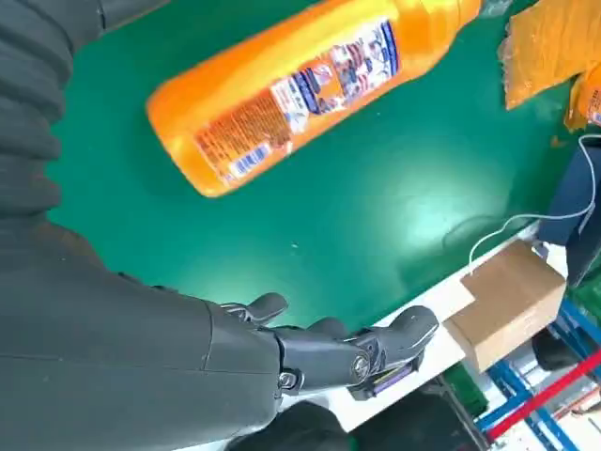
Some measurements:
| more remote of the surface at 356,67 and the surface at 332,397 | the surface at 332,397 |
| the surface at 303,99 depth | 0.279m |
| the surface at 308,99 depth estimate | 0.280m |
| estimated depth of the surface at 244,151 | 0.286m |
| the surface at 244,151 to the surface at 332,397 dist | 0.751m |
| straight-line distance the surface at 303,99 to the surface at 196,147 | 0.078m |
